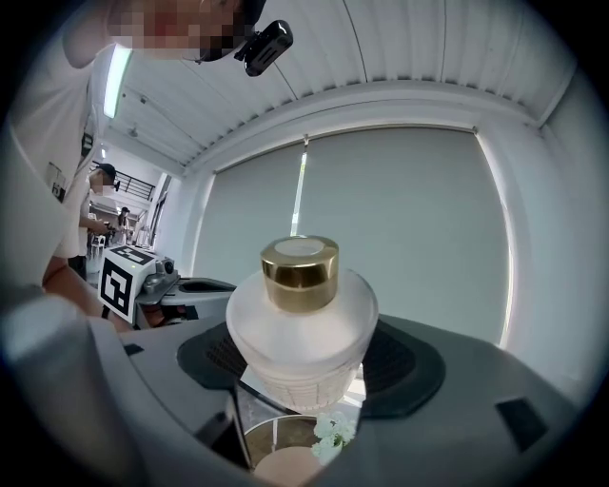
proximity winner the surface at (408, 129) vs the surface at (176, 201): the surface at (408, 129)
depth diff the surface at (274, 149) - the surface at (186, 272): -0.27 meters
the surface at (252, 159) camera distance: 1.78 meters
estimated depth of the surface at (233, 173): 1.92 meters
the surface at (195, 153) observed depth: 2.10 meters
